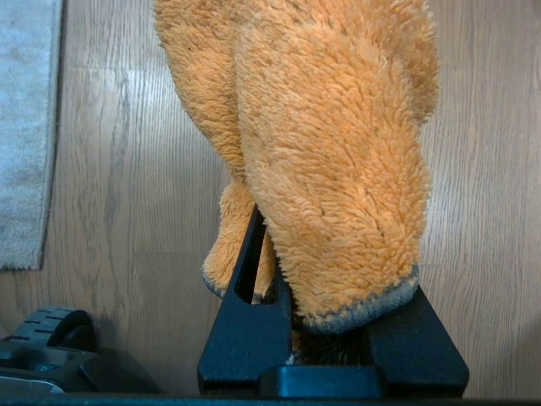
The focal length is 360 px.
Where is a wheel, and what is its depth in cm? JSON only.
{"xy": [57, 326], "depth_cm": 49.1}
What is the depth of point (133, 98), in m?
0.603
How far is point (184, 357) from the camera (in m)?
0.588
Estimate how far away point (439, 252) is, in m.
0.587
